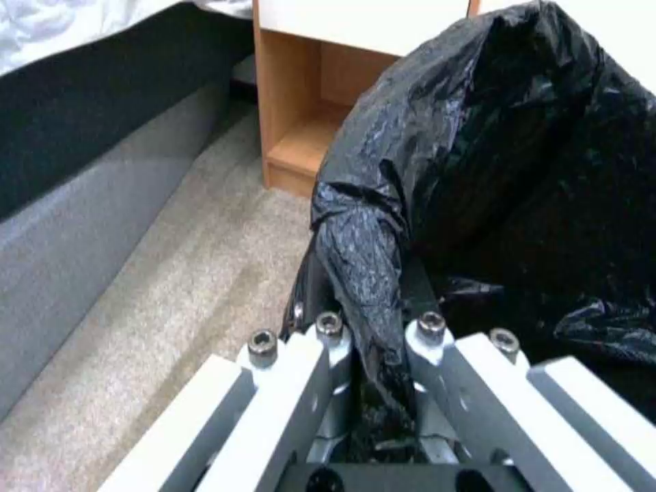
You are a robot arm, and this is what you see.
<question>The liner at (x=370, y=275) is how far from the camera (millimeters)?</question>
<answer>~104 millimetres.</answer>
<question>Point (x=533, y=202) is how far from the camera (millimeters)?</question>
<answer>~191 millimetres.</answer>
<question>Is it more than 800 millimetres from the camera to point (x=101, y=230)?</question>
<answer>No.</answer>
<question>Next, the distance between point (x=290, y=227) and the liner at (x=370, y=275). (Unit: millimeters)</question>
<answer>~615 millimetres.</answer>
<question>distance point (x=101, y=230) and point (x=533, y=202)
(Unit: millimeters)</question>
<answer>~611 millimetres.</answer>
<question>Find the distance between point (x=335, y=39) and point (x=126, y=102). (Unit: millimeters)</question>
<answer>~350 millimetres.</answer>
<question>farther from camera: point (x=227, y=206) or point (x=335, y=39)?</question>
<answer>Point (x=227, y=206).</answer>
